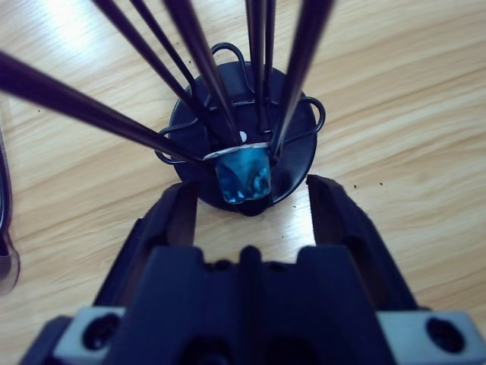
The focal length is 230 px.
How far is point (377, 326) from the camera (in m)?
0.043
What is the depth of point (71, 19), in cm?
18.3
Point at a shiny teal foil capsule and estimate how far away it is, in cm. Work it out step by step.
Position in the image: (241, 166)
Edges: (235, 148), (248, 199)
Apparent size = sqrt((248 - 235)^2 + (199 - 148)^2) = 53 px
True size ≈ 3.0 cm
Depth = focal length * true size / apparent size = 230 * 3.0 / 53 = 13.0 cm
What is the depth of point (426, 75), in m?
0.168
